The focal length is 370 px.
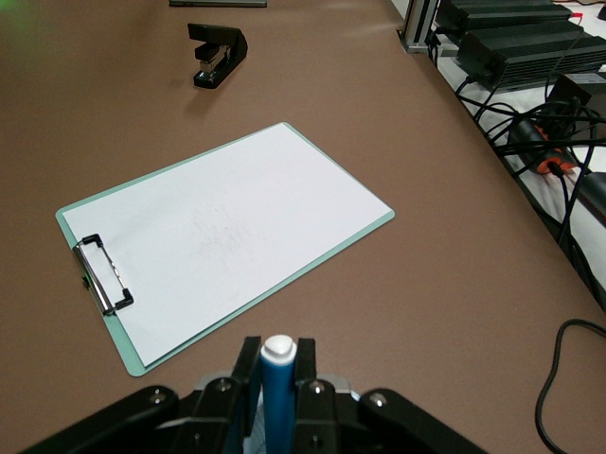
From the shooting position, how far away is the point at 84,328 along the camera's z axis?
31.4 cm

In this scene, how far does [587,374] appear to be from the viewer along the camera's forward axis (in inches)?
12.38

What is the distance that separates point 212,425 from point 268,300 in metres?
0.252

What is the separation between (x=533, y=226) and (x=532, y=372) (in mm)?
183

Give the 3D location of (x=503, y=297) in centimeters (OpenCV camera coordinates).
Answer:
(19.6, 6.8, 36.0)

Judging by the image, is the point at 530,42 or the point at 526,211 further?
the point at 530,42

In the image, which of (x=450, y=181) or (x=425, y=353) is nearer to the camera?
(x=425, y=353)

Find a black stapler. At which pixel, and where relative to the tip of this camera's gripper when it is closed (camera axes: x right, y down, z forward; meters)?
(216, 54), offset (-0.129, -0.335, 0.411)

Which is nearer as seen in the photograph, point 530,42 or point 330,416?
point 330,416

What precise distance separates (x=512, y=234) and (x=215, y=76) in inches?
18.97

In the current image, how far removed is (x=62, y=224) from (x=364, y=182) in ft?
1.125

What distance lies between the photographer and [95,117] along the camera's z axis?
51.1 cm

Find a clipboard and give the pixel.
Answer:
[227, 232]

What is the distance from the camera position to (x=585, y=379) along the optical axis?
311 mm

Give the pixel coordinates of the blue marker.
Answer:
(278, 392)

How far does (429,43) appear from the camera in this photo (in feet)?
2.379

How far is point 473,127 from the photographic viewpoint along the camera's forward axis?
0.552m

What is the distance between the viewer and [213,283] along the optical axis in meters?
0.348

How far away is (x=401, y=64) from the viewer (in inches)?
26.49

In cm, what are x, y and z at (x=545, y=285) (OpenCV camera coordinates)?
(24.7, 5.8, 37.3)
